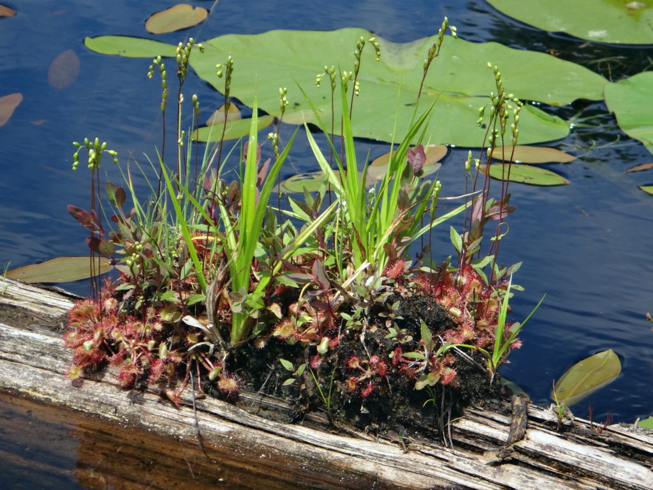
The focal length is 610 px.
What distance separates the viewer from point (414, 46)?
150 inches

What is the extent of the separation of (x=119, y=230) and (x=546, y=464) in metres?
1.41

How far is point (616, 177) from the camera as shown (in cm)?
324

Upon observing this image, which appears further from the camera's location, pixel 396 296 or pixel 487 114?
pixel 487 114

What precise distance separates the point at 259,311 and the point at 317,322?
171 millimetres

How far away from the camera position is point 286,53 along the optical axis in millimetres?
3793

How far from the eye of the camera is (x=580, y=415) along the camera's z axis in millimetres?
2236

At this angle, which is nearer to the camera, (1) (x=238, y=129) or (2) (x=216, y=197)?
(2) (x=216, y=197)

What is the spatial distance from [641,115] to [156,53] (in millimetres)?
2911

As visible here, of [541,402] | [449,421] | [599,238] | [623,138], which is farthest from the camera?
[623,138]

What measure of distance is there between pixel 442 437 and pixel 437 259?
115 centimetres

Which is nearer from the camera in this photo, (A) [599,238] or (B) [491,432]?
(B) [491,432]

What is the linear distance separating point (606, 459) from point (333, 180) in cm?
112

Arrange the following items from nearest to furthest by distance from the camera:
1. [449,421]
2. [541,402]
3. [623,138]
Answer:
[449,421], [541,402], [623,138]

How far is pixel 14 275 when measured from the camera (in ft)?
8.37

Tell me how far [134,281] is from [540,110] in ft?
8.81

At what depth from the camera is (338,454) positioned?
66.8 inches

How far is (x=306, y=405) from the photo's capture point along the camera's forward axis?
176cm

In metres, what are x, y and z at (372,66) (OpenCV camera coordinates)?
(0.28, -1.10, 3.75)

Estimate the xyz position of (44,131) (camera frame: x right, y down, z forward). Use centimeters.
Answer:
(-157, -63, 339)

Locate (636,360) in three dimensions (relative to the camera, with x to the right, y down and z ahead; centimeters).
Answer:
(122, 45, 241)

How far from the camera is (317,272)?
167cm

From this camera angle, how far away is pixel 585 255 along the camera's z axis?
2.83 m
